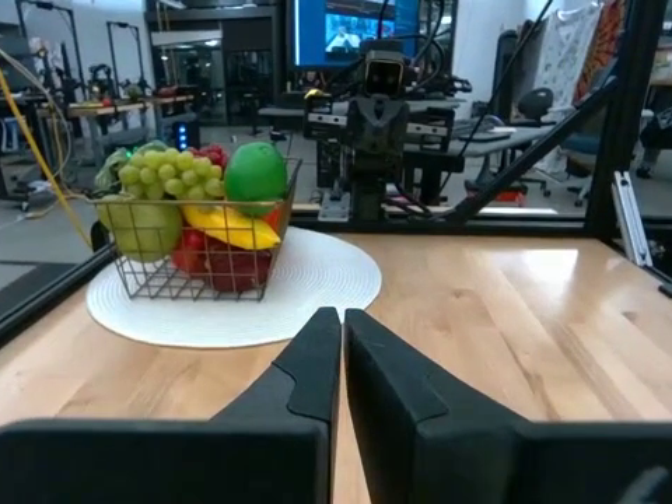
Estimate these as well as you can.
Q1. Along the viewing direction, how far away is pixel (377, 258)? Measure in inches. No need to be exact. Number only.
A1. 26

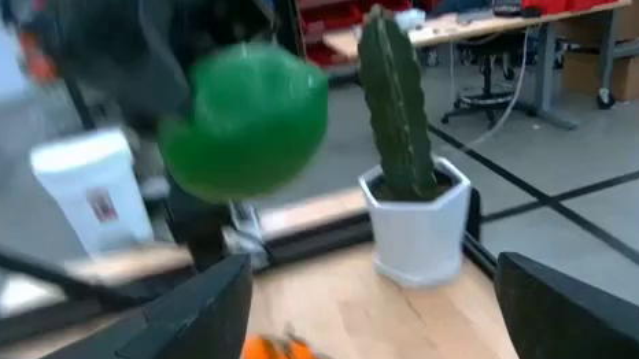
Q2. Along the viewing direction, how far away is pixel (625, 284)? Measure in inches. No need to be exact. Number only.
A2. 64

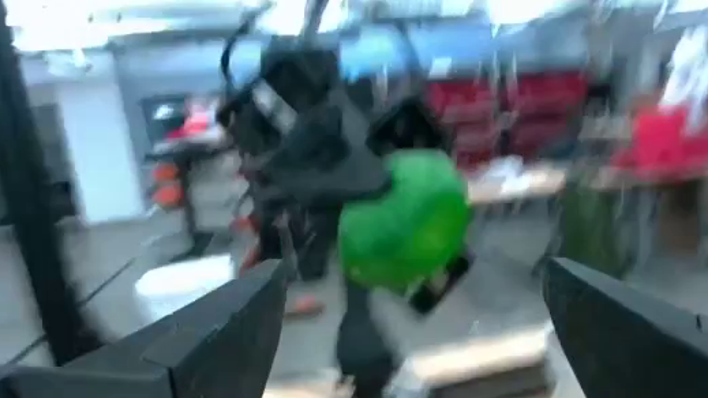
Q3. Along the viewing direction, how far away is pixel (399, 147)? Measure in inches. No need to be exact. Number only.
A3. 11

